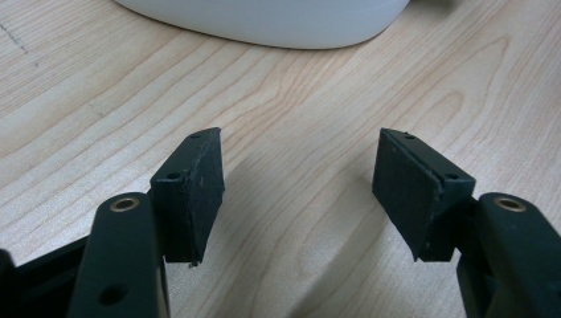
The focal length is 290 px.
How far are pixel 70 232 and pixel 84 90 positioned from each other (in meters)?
0.064

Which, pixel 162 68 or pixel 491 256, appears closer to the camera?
pixel 491 256

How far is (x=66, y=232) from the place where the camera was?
99mm

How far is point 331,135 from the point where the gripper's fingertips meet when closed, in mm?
19

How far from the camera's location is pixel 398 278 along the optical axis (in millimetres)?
94

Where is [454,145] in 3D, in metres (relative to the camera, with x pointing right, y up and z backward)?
(0.071, 0.006, -0.116)

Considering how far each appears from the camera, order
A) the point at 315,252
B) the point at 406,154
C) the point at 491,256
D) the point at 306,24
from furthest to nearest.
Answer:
the point at 306,24
the point at 315,252
the point at 406,154
the point at 491,256

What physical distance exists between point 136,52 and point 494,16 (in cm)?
18.4

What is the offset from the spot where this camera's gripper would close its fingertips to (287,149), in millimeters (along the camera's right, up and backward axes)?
(-2, -1, -7)

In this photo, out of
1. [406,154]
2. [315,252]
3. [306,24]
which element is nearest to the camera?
[406,154]

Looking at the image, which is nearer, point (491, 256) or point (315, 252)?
point (491, 256)

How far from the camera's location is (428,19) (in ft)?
0.492

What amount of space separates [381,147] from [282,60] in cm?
7.0

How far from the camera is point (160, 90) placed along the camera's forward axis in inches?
4.99

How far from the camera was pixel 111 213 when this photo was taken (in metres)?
0.065

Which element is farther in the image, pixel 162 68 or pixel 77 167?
pixel 162 68

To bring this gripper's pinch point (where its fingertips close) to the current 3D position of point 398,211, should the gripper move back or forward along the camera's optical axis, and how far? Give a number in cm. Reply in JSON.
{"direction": "back", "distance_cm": 2.6}

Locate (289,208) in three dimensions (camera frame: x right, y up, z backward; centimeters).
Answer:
(0.3, -1.8, -10.4)

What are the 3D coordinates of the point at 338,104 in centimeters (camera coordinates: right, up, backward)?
(2.5, 2.4, -12.5)

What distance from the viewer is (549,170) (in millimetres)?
112

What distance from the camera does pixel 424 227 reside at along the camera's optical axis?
6.9 centimetres

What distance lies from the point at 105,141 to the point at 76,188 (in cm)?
2.1

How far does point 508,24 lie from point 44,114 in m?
0.227

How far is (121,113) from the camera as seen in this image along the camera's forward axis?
0.121 meters

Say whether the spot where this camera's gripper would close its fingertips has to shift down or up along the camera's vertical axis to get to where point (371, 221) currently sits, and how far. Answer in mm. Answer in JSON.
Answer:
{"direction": "down", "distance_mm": 27}

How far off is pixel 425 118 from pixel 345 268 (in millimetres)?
72

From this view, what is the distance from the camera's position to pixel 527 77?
0.435 feet
